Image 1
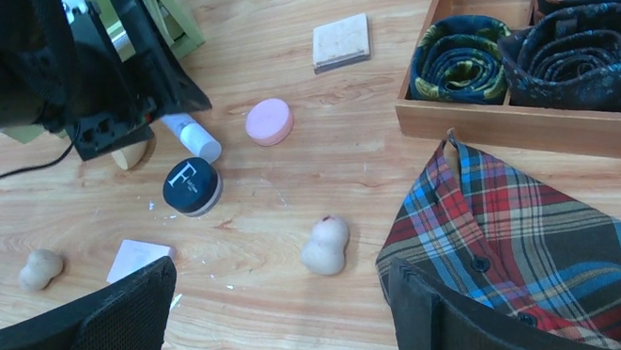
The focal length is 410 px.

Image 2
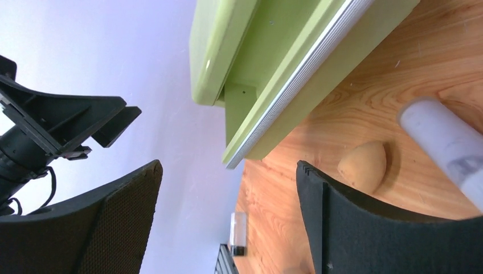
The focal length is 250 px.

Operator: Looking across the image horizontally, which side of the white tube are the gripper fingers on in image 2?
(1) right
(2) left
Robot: 2
